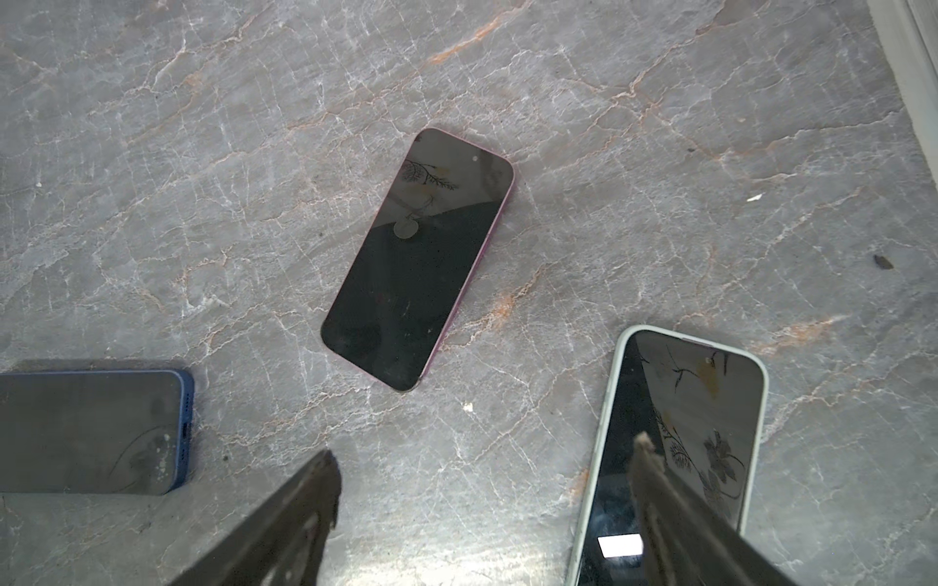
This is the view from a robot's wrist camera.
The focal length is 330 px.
Q: Answer false or true: the blue-edged phone at (x=91, y=430) is to the right of the pink-edged phone at (x=418, y=260).
A: false
Q: If a scanner swept across the photo starting from its right edge, which would it reach first, the pale-edged phone at (x=710, y=396) or the blue-edged phone at (x=91, y=430)?
A: the pale-edged phone
Q: Quick one: tapping the pink-edged phone at (x=418, y=260) to move it nearer the pale-edged phone at (x=710, y=396). right or left side, as seen in the image?
A: left
